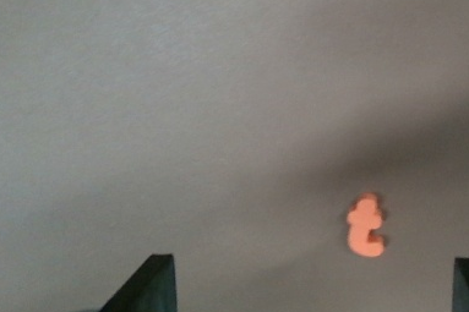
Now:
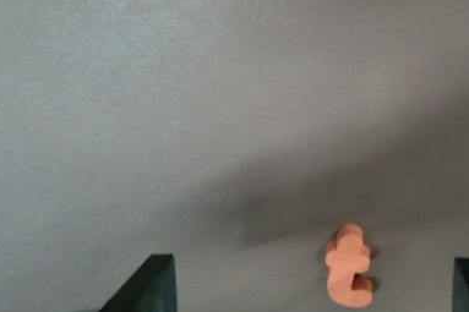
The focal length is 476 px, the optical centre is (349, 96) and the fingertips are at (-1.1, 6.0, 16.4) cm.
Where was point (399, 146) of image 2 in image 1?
[410, 133]
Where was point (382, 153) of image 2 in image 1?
[396, 138]
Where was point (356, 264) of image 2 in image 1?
[372, 223]
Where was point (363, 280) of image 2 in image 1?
[376, 235]
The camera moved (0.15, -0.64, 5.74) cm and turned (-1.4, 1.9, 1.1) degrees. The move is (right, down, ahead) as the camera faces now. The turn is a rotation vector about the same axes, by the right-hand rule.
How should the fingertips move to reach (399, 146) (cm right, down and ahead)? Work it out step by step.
In image 1: (410, 133)
Lens distortion: small
With the camera's turn undone = (410, 133) rotated by (1.4, -1.9, -1.1) degrees = (395, 120)
Parallax in y = 120 - 146 = -26 px
Pixels from centre = 120 - 96 = 24 px
Depth = (focal length × move down - pixels from centre × move ahead) / parallax = (476 × (-0.64) - 24 × 5.74) / (-26) = (-304.64 - 137.76) / (-26) = -442.4 / (-26) = 17.0 cm
Right of the camera = (x - centre x) × depth / focal length = (399 - 349) × 17.0 / 476 = 1.8 cm
Down from the camera = (y - centre y) × depth / focal length = (146 - 96) × 17.0 / 476 = 1.8 cm
From the fingertips = (right, down, depth) - fingertips = (1.8, 1.8, 17.0) - (-1.1, 6.0, 16.4) = (2.9, -4.2, 0.6) cm
Between the fingers? no
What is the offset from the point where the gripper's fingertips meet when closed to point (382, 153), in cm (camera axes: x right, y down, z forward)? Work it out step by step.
In image 1: (396, 138)
Lens distortion: small
With the camera's turn undone = (396, 138) rotated by (1.4, -1.9, -1.1) degrees = (381, 125)
Parallax in y = 125 - 153 = -28 px
Pixels from centre = 125 - 96 = 29 px
Depth = (focal length × move down - pixels from centre × move ahead) / parallax = (476 × (-0.64) - 29 × 5.74) / (-28) = (-304.64 - 166.46) / (-28) = -471.1 / (-28) = 16.8 cm
Right of the camera = (x - centre x) × depth / focal length = (382 - 349) × 16.8 / 476 = 1.2 cm
Down from the camera = (y - centre y) × depth / focal length = (153 - 96) × 16.8 / 476 = 2.0 cm
From the fingertips = (right, down, depth) - fingertips = (1.2, 2.0, 16.8) - (-1.1, 6.0, 16.4) = (2.3, -4.0, 0.4) cm
Between the fingers? no
